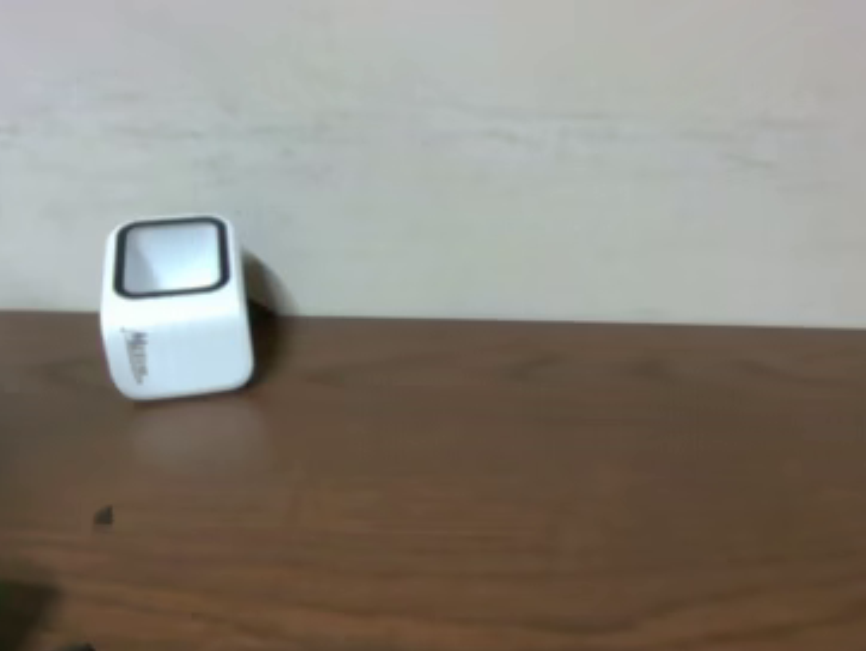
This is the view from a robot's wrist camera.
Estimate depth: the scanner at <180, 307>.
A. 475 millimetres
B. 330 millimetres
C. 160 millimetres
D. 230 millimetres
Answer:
A
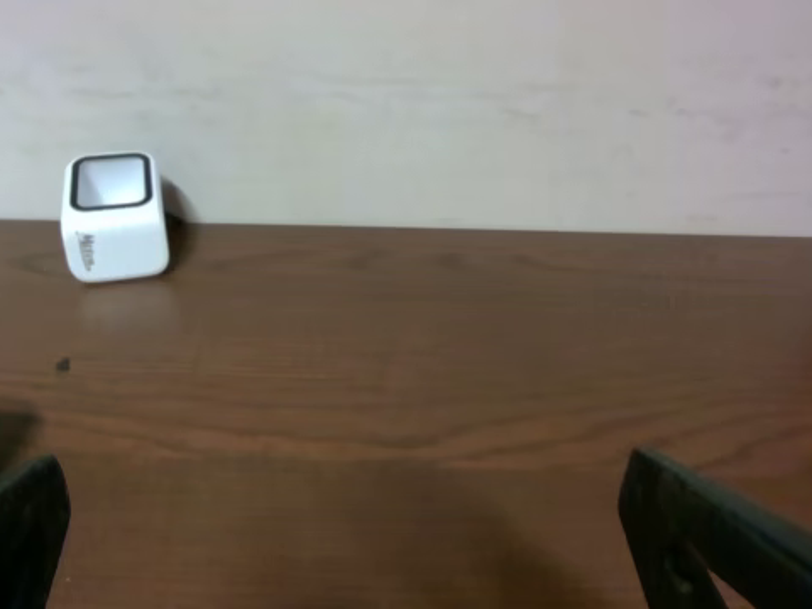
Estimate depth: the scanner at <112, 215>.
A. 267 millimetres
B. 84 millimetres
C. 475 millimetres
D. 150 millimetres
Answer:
C
